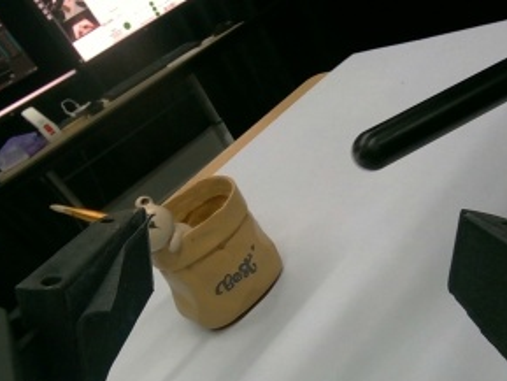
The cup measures 7.1 centimetres across.
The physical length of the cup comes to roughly 10.3 centimetres.
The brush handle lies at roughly 11.0 centimetres from the camera.
